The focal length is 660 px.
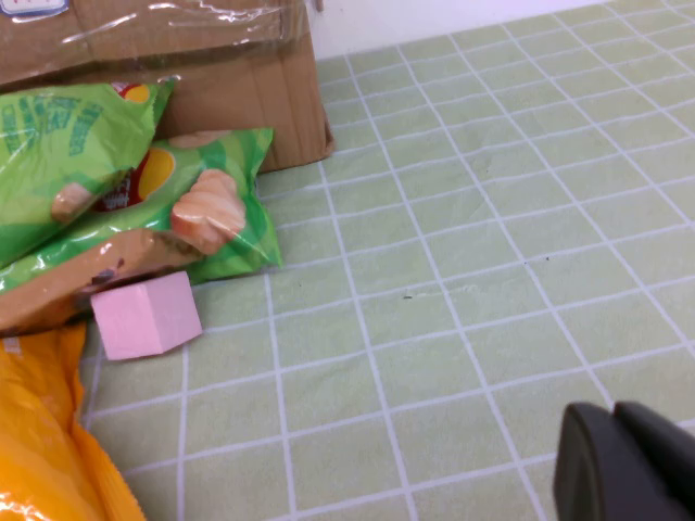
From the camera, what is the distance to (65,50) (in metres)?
0.383

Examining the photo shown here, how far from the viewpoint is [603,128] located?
46.8cm

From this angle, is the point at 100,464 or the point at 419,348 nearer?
the point at 100,464

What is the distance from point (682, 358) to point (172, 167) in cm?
28.9

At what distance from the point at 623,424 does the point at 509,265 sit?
0.915ft

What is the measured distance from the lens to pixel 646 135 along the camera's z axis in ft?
1.497

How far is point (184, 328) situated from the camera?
0.348 m

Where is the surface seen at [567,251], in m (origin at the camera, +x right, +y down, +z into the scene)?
(0.128, -0.014, 0.380)

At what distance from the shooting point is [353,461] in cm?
29.5

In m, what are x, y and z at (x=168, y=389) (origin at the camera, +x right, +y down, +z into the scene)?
(-0.091, 0.059, 0.339)

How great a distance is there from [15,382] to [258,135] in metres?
0.226

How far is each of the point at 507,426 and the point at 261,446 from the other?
4.46 inches

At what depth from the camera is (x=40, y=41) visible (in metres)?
0.379

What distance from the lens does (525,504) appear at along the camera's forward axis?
27.2cm

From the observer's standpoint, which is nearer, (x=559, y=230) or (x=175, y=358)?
(x=175, y=358)

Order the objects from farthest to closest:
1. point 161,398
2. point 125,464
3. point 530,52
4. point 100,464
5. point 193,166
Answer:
point 530,52 > point 193,166 > point 161,398 > point 125,464 > point 100,464

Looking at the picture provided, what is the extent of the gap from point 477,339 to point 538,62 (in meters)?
0.313

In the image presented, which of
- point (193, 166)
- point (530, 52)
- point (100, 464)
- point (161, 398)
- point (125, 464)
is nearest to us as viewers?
point (100, 464)

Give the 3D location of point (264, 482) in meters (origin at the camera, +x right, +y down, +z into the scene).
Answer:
(-0.036, 0.092, 0.293)

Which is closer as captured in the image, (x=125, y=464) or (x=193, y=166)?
(x=125, y=464)

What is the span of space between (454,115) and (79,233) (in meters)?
0.290

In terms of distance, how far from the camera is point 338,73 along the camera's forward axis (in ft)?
1.910

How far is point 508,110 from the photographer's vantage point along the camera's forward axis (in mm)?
503
